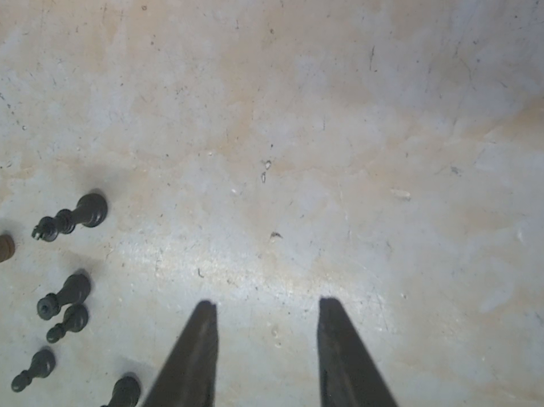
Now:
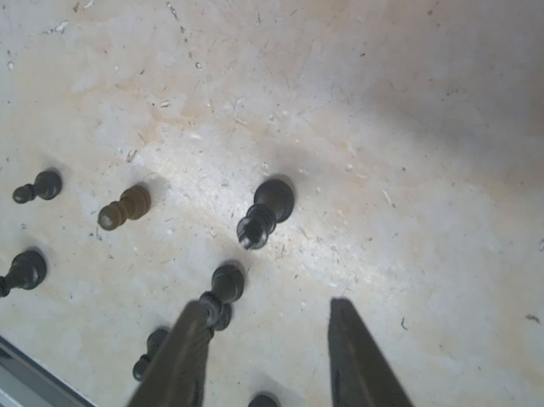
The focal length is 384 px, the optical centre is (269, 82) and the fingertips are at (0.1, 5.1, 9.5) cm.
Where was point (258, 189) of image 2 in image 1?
[77, 204]
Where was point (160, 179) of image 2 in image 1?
[17, 223]
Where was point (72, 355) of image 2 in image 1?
out of view
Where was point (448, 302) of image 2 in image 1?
[222, 244]
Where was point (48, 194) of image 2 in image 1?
out of view
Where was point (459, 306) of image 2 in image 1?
[229, 244]
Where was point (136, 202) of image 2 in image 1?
[0, 247]
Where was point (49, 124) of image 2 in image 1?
out of view
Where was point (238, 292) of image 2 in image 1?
[84, 294]
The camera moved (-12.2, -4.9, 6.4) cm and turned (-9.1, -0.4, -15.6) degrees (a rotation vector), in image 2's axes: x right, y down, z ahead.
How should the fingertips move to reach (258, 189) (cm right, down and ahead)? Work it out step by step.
Match in image 1: (77, 204)
Lens distortion: small
With the camera's turn undone = (77, 204) rotated by (9.1, 0.4, 15.6) degrees = (68, 87)
Parallax in x = 68 - 258 = -190 px
Pixels from centre = 68 - 269 = -201 px
Depth = (focal length * move right - pixels from centre * move ahead) / parallax = (384 * (-12.2) - (-201) * 6.4) / (-190) = (-4684.8 - (-1286.4)) / (-190) = -3398.4 / (-190) = 17.9 cm
Right of the camera ~ -0.5 cm
Down from the camera ~ 4.6 cm
From the fingertips = (right, down, depth) - fingertips = (-0.5, 4.6, 17.9) - (0.1, 5.1, 9.5) = (-0.6, -0.5, 8.4) cm
Between the fingers? no
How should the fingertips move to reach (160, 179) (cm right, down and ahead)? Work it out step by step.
Match in image 1: (17, 223)
Lens distortion: small
With the camera's turn undone = (17, 223) rotated by (9.1, 0.4, 15.6) degrees = (9, 89)
Parallax in x = 9 - 160 = -151 px
Pixels from centre = 9 - 269 = -260 px
Depth = (focal length * move right - pixels from centre * move ahead) / parallax = (384 * (-12.2) - (-260) * 6.4) / (-151) = (-4684.8 - (-1664)) / (-151) = -3020.8 / (-151) = 20.0 cm
Right of the camera ~ -5.7 cm
Down from the camera ~ 4.7 cm
From the fingertips = (right, down, depth) - fingertips = (-5.7, 4.7, 20.0) - (0.1, 5.1, 9.5) = (-5.8, -0.4, 10.5) cm
Between the fingers? no
